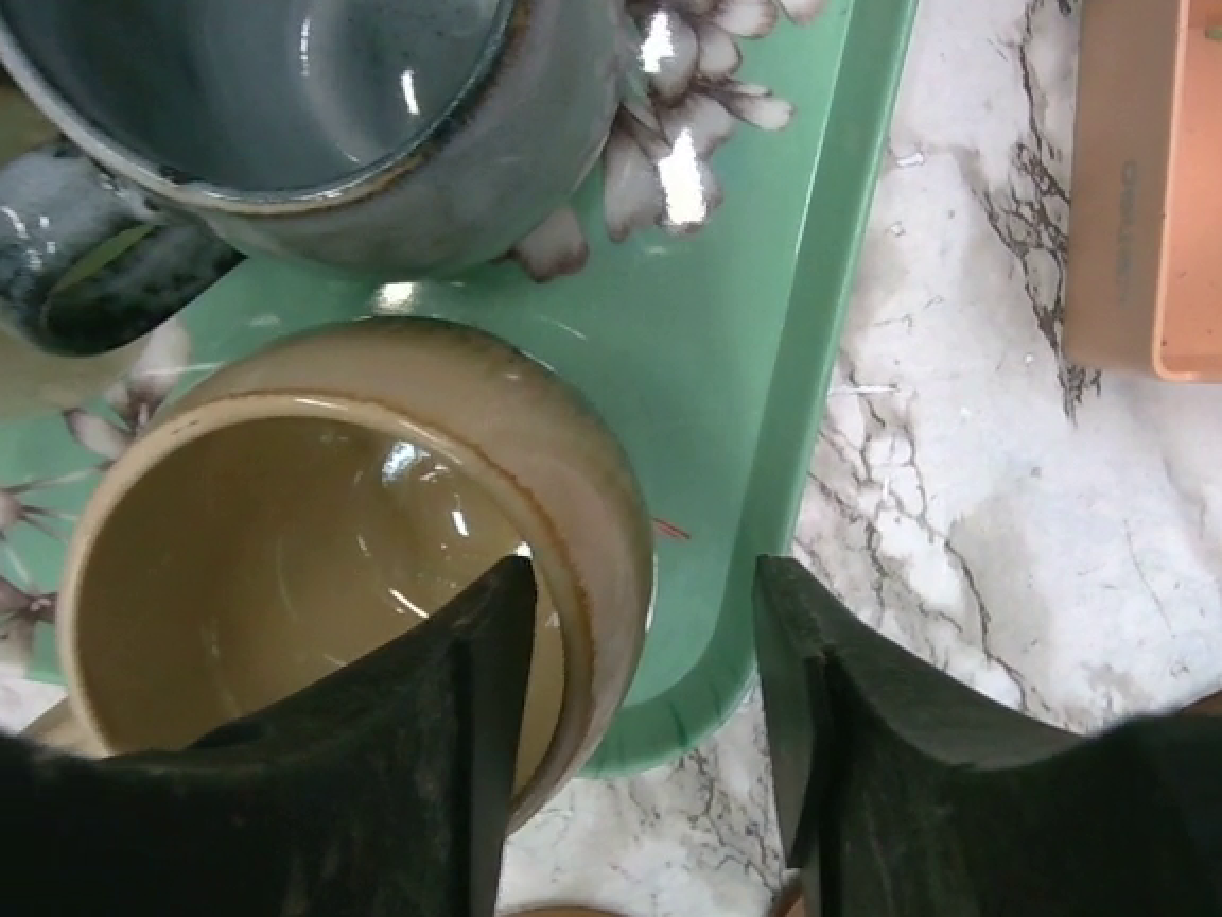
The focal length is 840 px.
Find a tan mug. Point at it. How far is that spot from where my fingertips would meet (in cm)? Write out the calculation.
Where the fingertips would meet: at (644, 569), depth ≈ 14.9 cm
Tan mug: at (319, 569), depth ≈ 19.2 cm
Forward = object depth − fingertip depth = 19.2 − 14.9 = 4.3 cm
Right of the fingertips ≈ -7.7 cm
Down from the fingertips ≈ 0.6 cm
Distance = √(forward² + right² + down²) = √(4.3² + (-7.7)² + 0.6²) = 8.8 cm
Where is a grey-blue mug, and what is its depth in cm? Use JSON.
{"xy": [319, 81], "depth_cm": 18.9}
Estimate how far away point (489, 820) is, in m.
0.110
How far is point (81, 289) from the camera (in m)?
0.162
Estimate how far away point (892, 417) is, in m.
0.218
